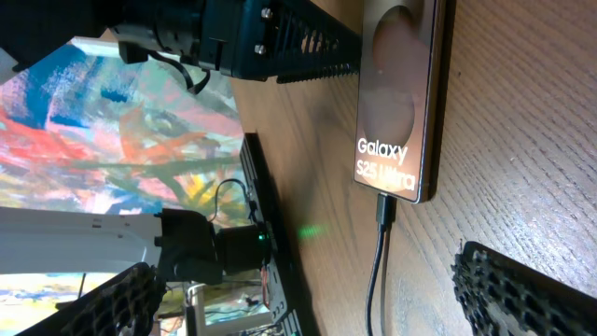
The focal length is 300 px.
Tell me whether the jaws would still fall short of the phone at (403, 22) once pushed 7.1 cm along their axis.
Yes.
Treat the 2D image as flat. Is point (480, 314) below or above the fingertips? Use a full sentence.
Point (480, 314) appears below the fingertips in the 2D image.
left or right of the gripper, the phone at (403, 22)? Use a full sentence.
For alignment with the phone at (403, 22), the direction of travel is right.
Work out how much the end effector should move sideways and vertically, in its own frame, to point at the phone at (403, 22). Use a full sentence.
Aligning the claw with the phone at (403, 22) in the gripper frame takes 7.1 cm right and 7.5 cm up.
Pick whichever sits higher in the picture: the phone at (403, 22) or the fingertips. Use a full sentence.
The phone at (403, 22) is higher in the picture.
